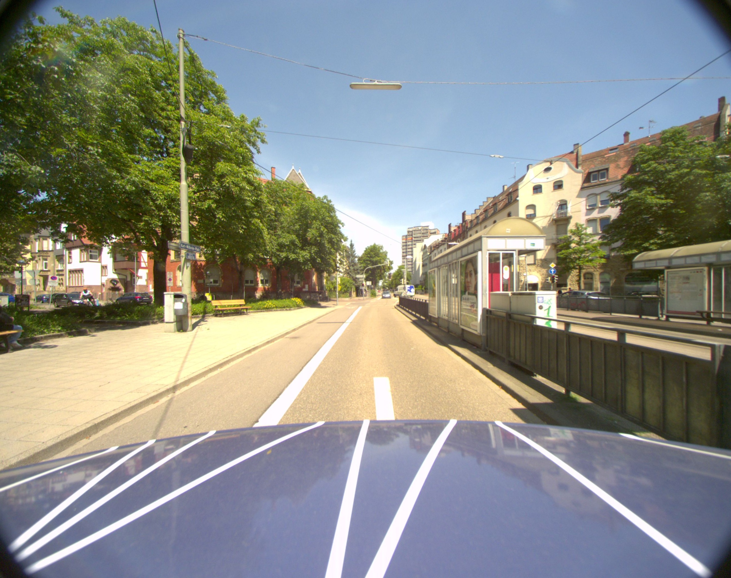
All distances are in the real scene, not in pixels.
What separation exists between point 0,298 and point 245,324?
2614 centimetres

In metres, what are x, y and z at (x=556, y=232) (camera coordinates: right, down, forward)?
(26.89, -8.37, 36.45)

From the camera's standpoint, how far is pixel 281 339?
8.80 metres

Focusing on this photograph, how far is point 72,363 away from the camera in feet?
17.6

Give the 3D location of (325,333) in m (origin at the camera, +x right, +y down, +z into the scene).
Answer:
(-1.64, 1.64, 10.17)

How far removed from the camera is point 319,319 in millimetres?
14884

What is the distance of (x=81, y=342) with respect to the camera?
24.0ft

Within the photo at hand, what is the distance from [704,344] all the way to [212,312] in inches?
717

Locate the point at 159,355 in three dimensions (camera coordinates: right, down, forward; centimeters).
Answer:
(-506, 155, 628)

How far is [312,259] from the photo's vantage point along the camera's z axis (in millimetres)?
21106

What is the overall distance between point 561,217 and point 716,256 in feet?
108

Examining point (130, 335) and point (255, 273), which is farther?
point (255, 273)

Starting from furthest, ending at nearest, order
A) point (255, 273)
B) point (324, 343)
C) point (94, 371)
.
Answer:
point (255, 273) → point (324, 343) → point (94, 371)

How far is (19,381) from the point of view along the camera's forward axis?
436 centimetres

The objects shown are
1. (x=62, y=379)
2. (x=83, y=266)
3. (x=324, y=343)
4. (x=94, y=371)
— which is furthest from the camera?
(x=83, y=266)

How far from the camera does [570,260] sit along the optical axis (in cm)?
3195

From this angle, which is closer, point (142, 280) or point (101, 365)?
point (101, 365)

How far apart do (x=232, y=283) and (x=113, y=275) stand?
79.1ft

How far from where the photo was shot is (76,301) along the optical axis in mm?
24834

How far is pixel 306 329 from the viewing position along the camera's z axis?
444 inches

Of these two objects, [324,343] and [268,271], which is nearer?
[324,343]

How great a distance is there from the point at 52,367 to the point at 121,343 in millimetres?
2281

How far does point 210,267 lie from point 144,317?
24.0 metres
